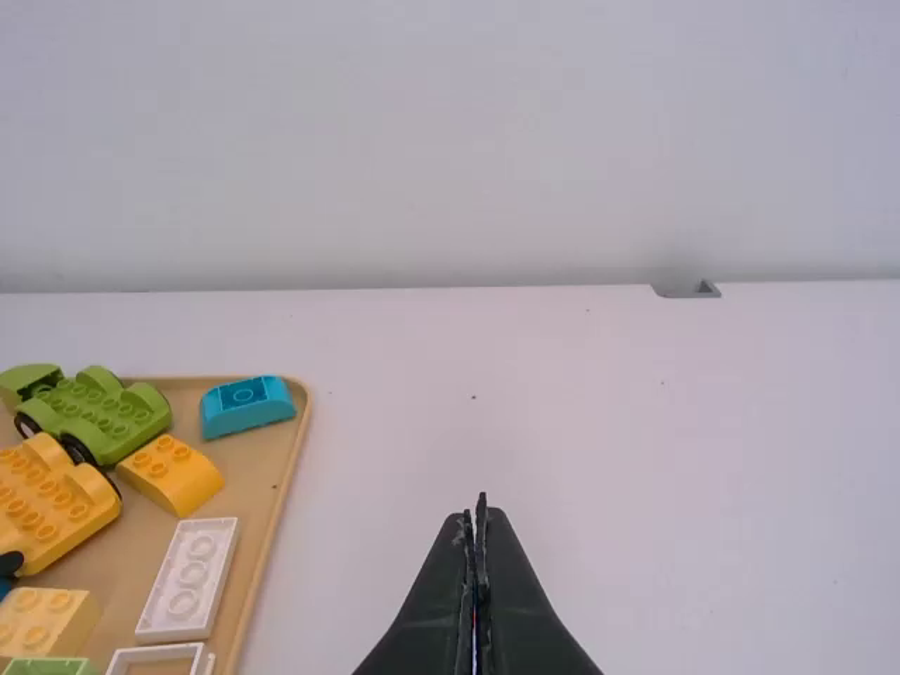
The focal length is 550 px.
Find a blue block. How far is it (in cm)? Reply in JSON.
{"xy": [258, 401], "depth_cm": 37.6}
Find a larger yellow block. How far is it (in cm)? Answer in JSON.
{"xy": [45, 622], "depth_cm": 25.0}
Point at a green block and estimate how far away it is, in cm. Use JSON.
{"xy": [101, 421], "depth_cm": 35.5}
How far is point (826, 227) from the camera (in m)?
0.569
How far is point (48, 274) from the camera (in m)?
0.565
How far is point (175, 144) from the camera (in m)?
0.501
